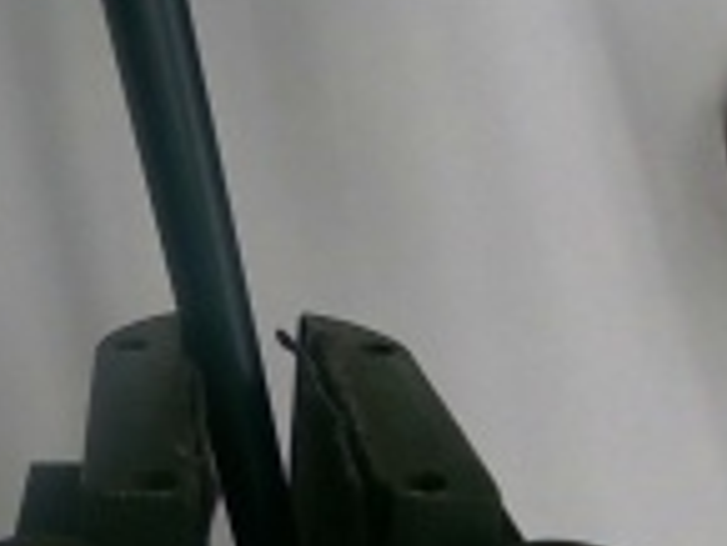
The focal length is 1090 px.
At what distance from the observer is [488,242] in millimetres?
195

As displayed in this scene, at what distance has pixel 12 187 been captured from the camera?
13.8cm

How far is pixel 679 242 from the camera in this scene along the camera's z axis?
231mm

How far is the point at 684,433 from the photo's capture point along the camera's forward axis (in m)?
0.208

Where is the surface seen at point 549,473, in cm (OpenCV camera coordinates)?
(2.9, 3.2, 18.2)

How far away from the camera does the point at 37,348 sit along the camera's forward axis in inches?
5.18

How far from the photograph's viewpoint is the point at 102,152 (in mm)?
150

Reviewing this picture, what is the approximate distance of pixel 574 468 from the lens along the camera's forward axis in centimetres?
18.6

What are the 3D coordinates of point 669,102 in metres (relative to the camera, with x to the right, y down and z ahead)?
(0.062, -0.035, 0.250)

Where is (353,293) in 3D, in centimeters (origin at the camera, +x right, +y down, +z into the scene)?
(-0.2, 0.3, 17.0)

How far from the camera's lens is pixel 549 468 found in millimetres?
182

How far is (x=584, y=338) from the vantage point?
0.201 m
